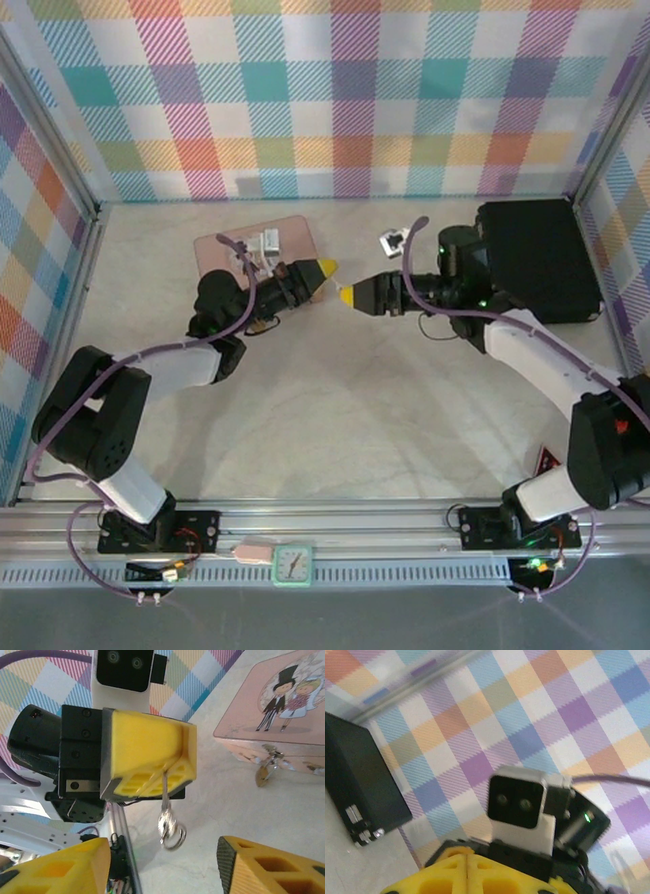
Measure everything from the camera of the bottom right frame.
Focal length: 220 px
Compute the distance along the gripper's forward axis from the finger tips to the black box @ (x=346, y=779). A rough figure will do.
0.33 meters

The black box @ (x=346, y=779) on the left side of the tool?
yep

